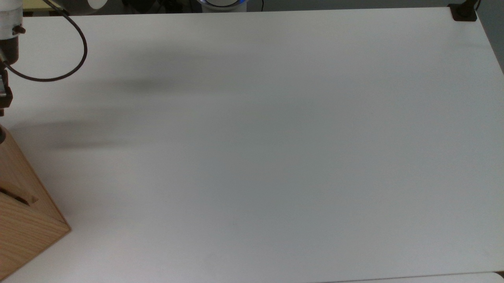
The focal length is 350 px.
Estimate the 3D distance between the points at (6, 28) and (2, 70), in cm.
7.9
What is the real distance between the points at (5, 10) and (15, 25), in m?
0.030
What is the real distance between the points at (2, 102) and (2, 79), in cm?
4.3
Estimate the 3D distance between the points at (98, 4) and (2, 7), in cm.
12.9
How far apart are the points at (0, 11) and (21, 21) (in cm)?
4.5
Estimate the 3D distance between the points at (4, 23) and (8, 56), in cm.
6.4
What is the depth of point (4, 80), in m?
0.585
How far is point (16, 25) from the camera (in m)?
0.547
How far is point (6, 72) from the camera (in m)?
0.604
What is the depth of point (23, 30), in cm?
55.4
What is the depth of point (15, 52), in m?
0.583
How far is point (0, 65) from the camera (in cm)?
56.9
